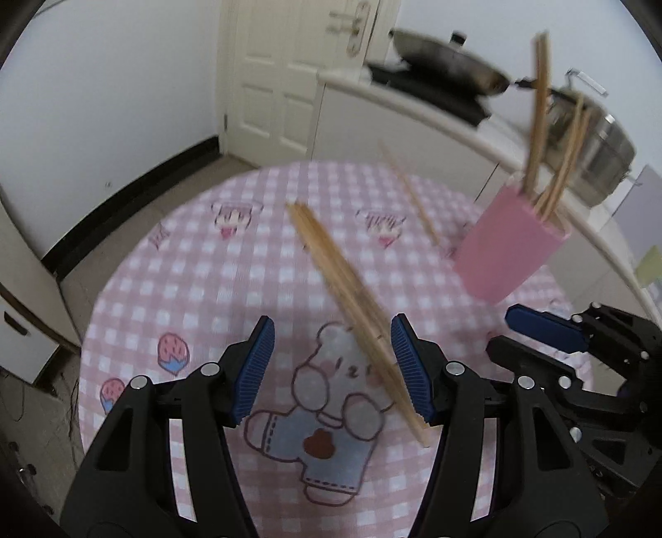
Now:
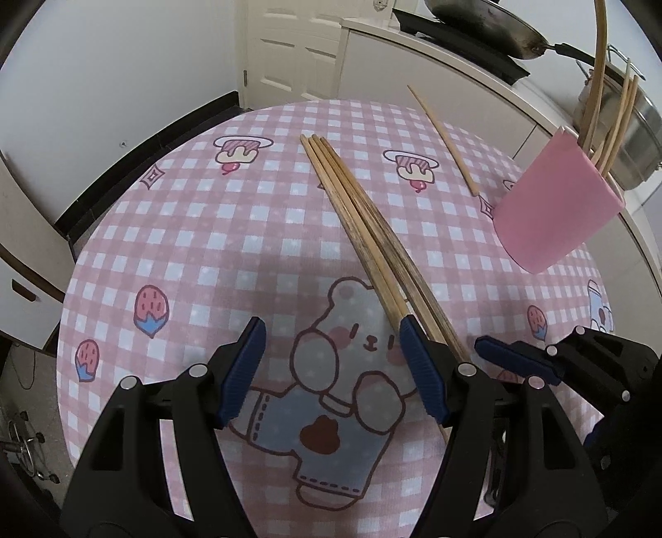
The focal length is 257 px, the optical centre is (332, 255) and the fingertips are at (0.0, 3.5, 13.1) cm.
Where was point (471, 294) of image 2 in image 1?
[433, 328]
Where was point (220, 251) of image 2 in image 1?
[228, 304]
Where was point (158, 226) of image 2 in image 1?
[171, 282]
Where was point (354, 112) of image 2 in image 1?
[331, 175]
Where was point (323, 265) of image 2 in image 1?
[311, 314]
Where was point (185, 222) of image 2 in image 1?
[195, 279]
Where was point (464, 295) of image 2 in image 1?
[427, 330]
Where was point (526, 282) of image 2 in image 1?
[485, 312]
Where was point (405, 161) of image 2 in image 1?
[375, 219]
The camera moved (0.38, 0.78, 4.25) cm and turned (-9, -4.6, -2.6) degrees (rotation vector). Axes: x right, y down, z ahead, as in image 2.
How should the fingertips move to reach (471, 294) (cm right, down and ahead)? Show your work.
Same point in image 1: (433, 328)
Lens distortion: too large to triangulate
Depth ≈ 15.6 cm
Right of the camera ≈ 9.5 cm
Down from the camera ≈ 2.7 cm
Offset = (right, down, depth) - fingertips = (9.5, 2.7, 15.6) - (0.0, 3.5, 13.1) = (9.5, -0.8, 2.5) cm
Between the fingers? no
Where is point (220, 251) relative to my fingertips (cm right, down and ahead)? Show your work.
Same point in image 1: (228, 304)
Lens distortion: small
Without the rotation = (228, 304) rotated by (9, 4.6, 2.6) degrees = (252, 258)
Disparity in x = 252 - 220 = 32 px
Pixels from centre = 252 - 332 = -80 px
Depth = (focal length · move right - pixels from centre · move ahead) / disparity = (257 · 0.38 - (-80) · 4.25) / 32 = (97.66 - (-340)) / 32 = 437.66 / 32 = 13.7 cm
Right of the camera ≈ -6.4 cm
Down from the camera ≈ -0.2 cm
Offset = (right, down, depth) - fingertips = (-6.4, -0.2, 13.7) - (0.0, 3.5, 13.1) = (-6.4, -3.7, 0.6) cm
Between the fingers? no
